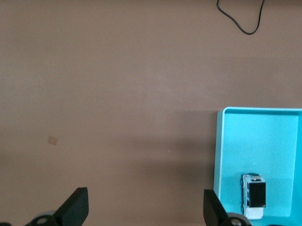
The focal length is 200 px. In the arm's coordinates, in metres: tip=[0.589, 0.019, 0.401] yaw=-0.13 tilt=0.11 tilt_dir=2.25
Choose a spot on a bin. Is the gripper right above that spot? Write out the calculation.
Bin: pixel (220, 153)
Spot straight below the gripper: (166, 137)
Offset right in the picture ≈ 0.133 m
Offset up in the picture ≈ -0.029 m
Picture right, in the arm's axes = (cos(yaw), sin(yaw)) = (cos(-0.13), sin(-0.13)) = (0.992, -0.130)
Picture up, in the arm's axes = (-sin(yaw), cos(yaw)) = (0.130, 0.992)
Move = offset right · picture right + offset up · picture up = 0.133 · (0.992, -0.130) + (-0.029) · (0.130, 0.992) = (0.128, -0.046) m
Goal = tip + move = (0.589, 0.019) + (0.128, -0.046) = (0.717, -0.027) m
Distance to move = √(0.128² + (-0.046)²) = 0.136 m
Lined up (within 0.02 m)? 0.136 ≥ 0.02, so no
